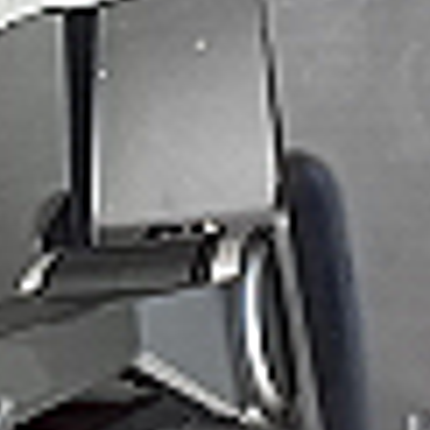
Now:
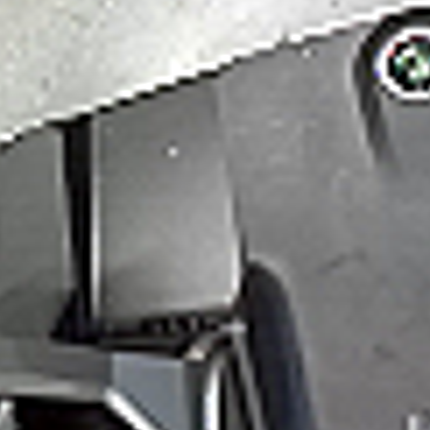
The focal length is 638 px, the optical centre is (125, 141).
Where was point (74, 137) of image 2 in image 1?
[77, 25]
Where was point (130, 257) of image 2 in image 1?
[139, 155]
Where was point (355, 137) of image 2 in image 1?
out of view
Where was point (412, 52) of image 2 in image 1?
out of view
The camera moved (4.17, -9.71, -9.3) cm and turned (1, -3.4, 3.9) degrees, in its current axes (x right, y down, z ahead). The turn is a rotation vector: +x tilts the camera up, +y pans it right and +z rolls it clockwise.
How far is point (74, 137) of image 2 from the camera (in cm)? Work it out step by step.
Match in image 1: (77, 25)
Lens distortion: small
Without the rotation = (77, 25) rotated by (-1, 3.4, -3.9) degrees = (108, 39)
Parallax in y = 39 - 137 = -98 px
Pixels from centre = 39 - 141 = -102 px
Depth = (focal length * move down - pixels from centre * move ahead) / parallax = (638 * (-9.71) - (-102) * (-9.3)) / (-98) = (-6194.98 - 948.6) / (-98) = -7143.58 / (-98) = 72.9 cm
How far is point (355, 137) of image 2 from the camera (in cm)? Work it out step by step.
Match in image 1: out of view, so can't triangulate
Estimated depth ~ 50.8 cm
